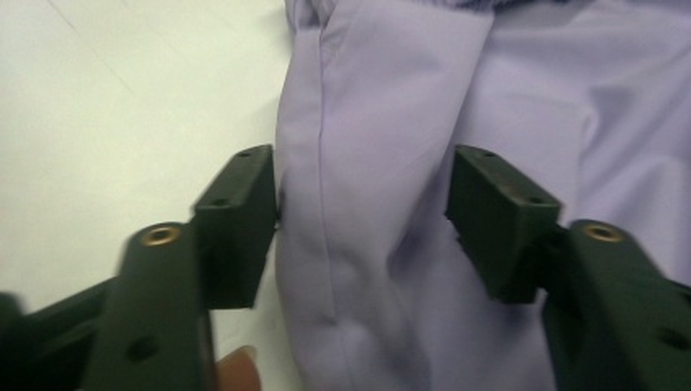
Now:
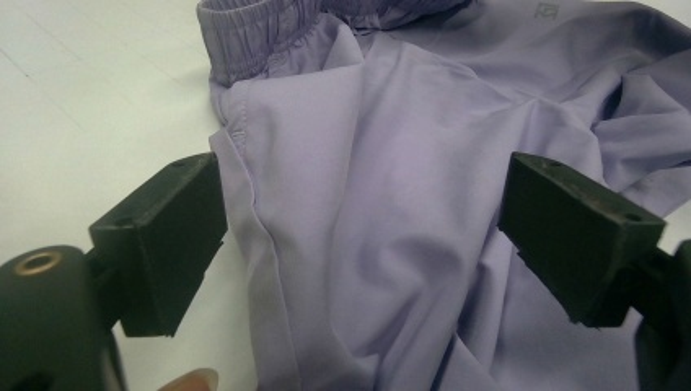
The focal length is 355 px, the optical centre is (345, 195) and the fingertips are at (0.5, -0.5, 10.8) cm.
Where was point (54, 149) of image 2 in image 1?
[102, 115]
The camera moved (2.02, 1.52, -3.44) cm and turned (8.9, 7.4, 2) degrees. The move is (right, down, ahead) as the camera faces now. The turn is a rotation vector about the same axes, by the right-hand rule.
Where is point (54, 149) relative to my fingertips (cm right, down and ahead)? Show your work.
Same point in image 1: (102, 115)
Lens distortion: small
Without the rotation = (102, 115) rotated by (-8.9, -7.4, -2) degrees = (32, 176)
Disparity in y = 176 − 149 = 27 px
Pixels from centre = 176 − 195 = -19 px
Depth = (focal length × move down − pixels from centre × move ahead) / disparity = (355 × 1.52 − (-19) × (-3.44)) / 27 = (539.6 − 65.36) / 27 = 474.24 / 27 = 17.6 cm
Right of the camera ≈ -14.6 cm
Down from the camera ≈ -2.3 cm
From the fingertips = (right, down, depth) − fingertips = (-14.6, -2.3, 17.6) − (0.5, -0.5, 10.8) = (-15.1, -1.8, 6.8) cm
Would closing now pinch that exact spot? no
